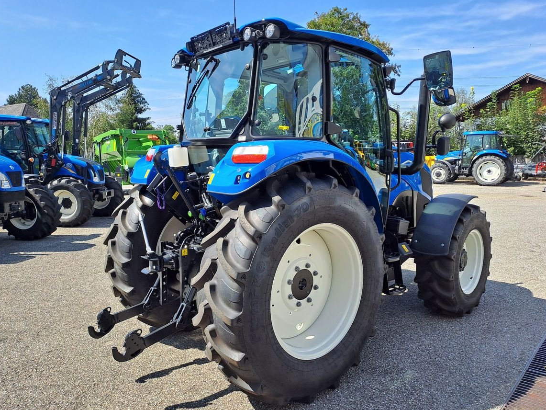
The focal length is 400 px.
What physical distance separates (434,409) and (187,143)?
2.52 metres

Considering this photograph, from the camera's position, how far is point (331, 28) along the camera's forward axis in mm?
20396

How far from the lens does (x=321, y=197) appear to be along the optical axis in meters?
2.43

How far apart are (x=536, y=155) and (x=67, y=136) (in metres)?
22.2

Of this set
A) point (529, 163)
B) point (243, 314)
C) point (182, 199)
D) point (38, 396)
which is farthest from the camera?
point (529, 163)

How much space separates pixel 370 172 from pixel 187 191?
4.90ft

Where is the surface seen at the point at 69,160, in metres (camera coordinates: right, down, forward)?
(-5.08, -1.10, 10.11)

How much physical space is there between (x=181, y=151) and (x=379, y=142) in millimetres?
1767

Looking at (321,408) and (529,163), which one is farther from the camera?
(529,163)

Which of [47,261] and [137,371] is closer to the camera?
[137,371]

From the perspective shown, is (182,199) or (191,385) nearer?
(191,385)

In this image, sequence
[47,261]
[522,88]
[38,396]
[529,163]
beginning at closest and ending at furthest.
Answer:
[38,396]
[47,261]
[529,163]
[522,88]

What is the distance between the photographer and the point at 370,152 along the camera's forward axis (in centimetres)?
344

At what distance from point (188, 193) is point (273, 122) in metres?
0.83

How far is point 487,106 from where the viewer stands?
2731 centimetres

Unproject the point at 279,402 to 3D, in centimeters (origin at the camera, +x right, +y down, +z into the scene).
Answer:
(4, 110, 226)

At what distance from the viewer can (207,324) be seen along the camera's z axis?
7.34 feet

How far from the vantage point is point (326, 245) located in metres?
2.84

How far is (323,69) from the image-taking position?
2.90 metres

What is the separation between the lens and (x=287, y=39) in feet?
8.98

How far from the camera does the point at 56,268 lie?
5576 millimetres

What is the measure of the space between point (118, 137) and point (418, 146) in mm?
16134

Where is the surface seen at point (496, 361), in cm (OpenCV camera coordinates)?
(162, 113, 292)
